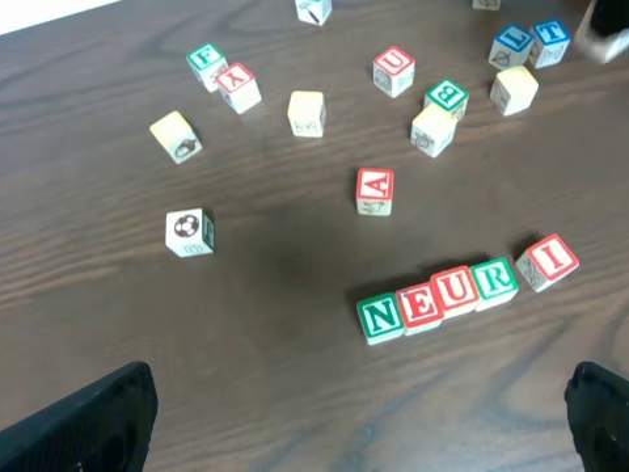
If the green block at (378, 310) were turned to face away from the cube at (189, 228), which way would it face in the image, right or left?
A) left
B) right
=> B
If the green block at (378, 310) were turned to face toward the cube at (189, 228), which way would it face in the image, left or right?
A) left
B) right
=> A
